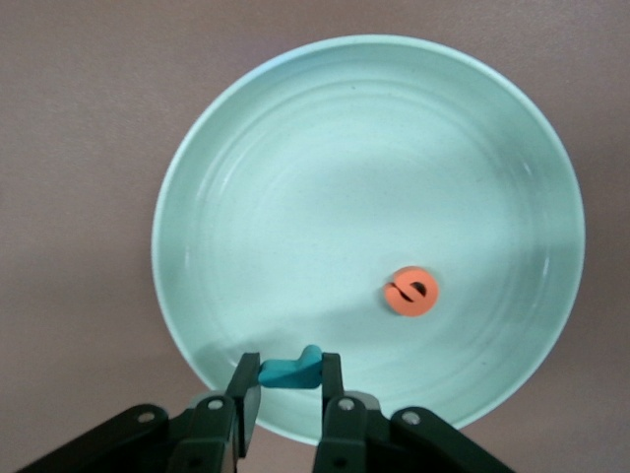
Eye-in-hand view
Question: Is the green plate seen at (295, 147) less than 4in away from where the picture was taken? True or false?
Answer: false

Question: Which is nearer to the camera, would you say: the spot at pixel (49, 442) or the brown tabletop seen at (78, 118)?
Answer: the brown tabletop seen at (78, 118)

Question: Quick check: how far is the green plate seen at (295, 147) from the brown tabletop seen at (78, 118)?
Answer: 4.2in

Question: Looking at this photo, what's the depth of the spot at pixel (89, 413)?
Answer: 8.8in

